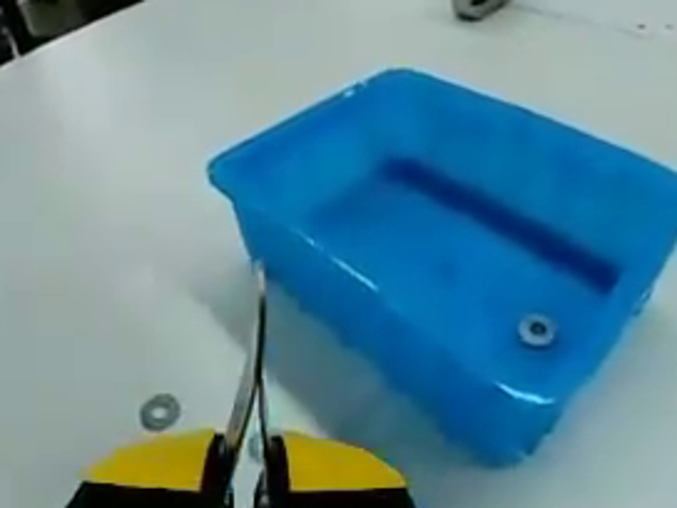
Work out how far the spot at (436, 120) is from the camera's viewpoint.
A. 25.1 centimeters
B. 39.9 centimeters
A
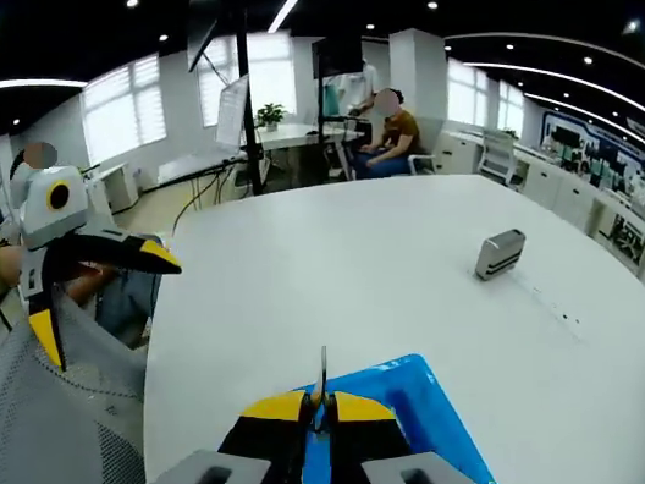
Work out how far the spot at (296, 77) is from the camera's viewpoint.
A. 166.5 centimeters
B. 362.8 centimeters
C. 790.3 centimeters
B
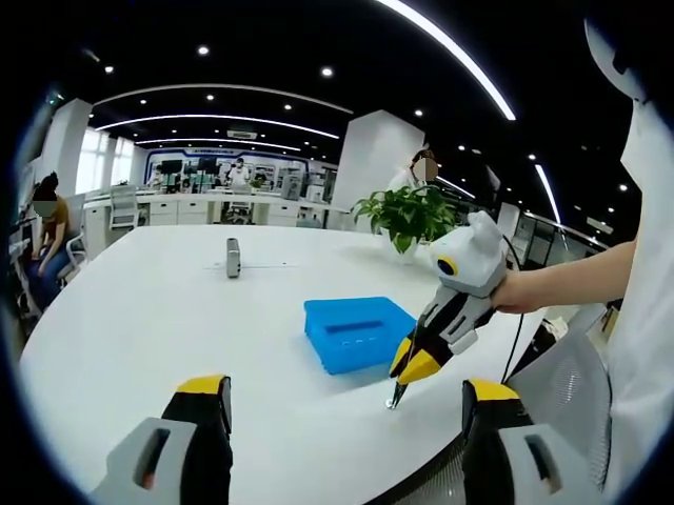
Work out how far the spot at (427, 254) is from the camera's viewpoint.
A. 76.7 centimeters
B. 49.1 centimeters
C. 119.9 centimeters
C
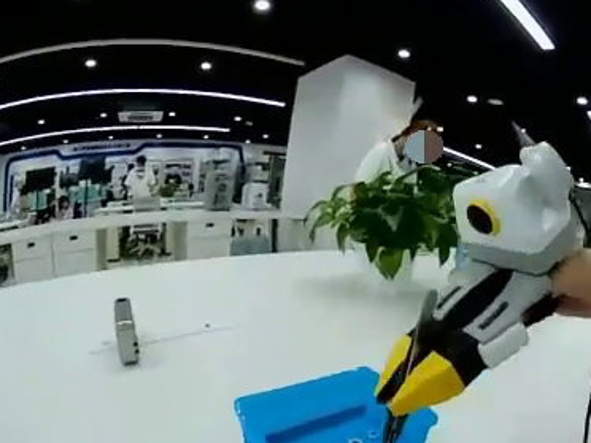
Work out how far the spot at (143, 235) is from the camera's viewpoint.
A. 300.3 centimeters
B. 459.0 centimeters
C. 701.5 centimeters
B
